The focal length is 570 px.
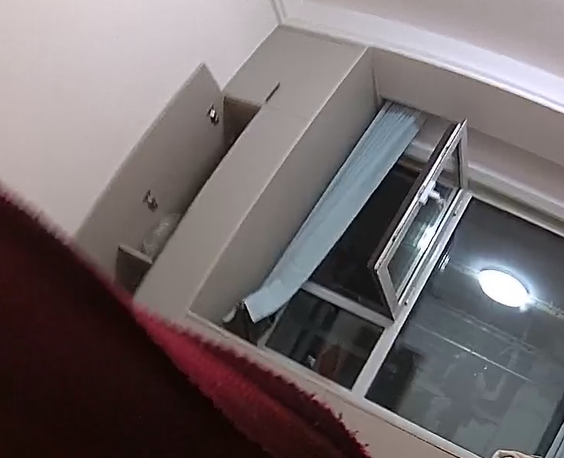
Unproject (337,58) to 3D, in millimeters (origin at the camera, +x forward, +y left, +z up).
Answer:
(2798, -253, 877)

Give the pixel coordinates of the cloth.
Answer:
(48, 388)

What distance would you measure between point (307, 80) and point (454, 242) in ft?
3.926

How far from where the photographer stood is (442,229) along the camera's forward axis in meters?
2.921

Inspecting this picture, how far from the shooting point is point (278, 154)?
2.579 meters

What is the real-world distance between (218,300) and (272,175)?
0.599 metres

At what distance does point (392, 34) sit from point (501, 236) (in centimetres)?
125.6

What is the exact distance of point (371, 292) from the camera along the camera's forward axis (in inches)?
112.78

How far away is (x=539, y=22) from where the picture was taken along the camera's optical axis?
7.383ft

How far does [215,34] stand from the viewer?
265.7cm

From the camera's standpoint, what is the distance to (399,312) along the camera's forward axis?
2.761 m

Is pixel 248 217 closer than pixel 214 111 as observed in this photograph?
Yes

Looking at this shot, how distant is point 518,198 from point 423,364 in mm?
1032

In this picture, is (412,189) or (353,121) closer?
(412,189)

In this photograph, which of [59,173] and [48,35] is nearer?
[48,35]

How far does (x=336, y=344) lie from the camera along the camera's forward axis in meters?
2.884

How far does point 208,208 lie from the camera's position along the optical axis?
8.312ft

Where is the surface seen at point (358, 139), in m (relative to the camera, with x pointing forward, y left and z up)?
(3.068, -0.404, 0.497)
